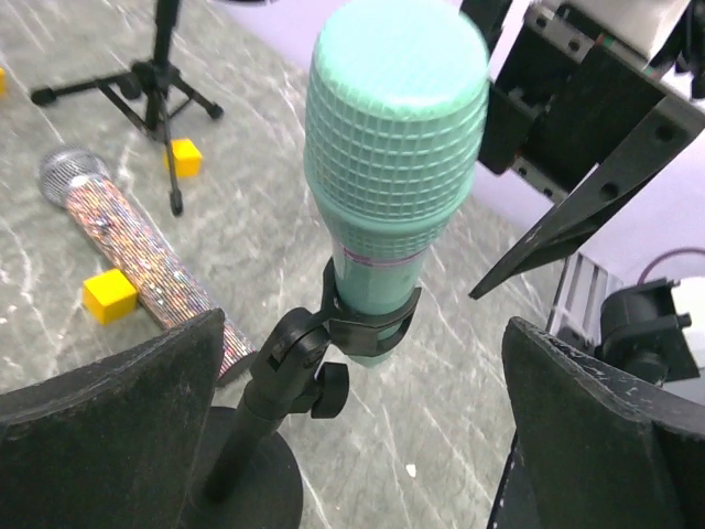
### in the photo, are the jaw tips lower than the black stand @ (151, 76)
yes

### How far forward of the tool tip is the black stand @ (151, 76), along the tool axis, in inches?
about 12.7 in

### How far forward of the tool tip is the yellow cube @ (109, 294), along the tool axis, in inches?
about 4.3 in

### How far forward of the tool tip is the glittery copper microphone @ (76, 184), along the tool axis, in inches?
about 7.5 in

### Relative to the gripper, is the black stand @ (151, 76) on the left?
yes

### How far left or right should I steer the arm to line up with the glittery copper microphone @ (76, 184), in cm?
left by 22.7 cm

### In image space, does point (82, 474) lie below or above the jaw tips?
below

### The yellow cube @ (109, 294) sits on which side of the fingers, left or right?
left

